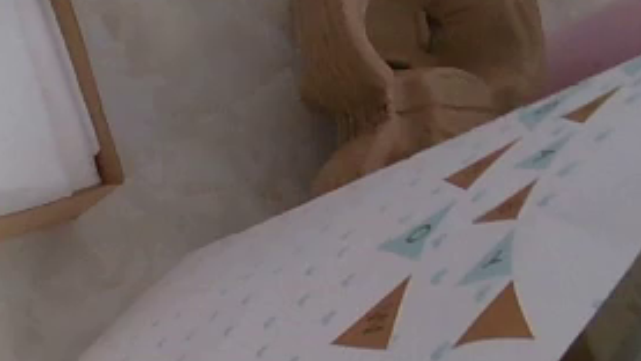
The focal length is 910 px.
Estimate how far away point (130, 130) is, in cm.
39.0
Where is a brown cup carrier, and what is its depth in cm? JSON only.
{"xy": [417, 1], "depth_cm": 42.3}
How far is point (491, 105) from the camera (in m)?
0.371
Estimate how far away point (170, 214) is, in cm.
38.8
